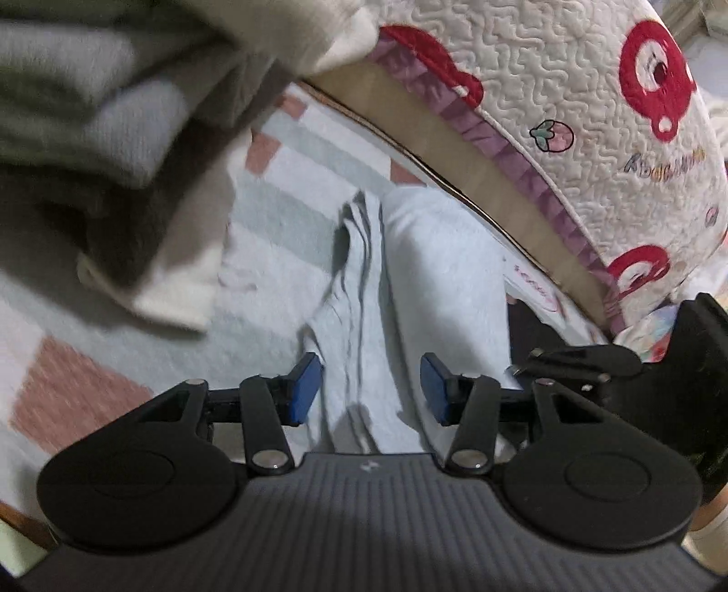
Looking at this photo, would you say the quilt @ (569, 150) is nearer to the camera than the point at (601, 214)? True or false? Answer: True
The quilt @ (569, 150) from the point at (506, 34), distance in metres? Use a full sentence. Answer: The point at (506, 34) lies at a distance from the quilt @ (569, 150) of about 0.218 meters.
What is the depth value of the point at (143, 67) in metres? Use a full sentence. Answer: The image puts the point at (143, 67) at a depth of 0.070 meters.
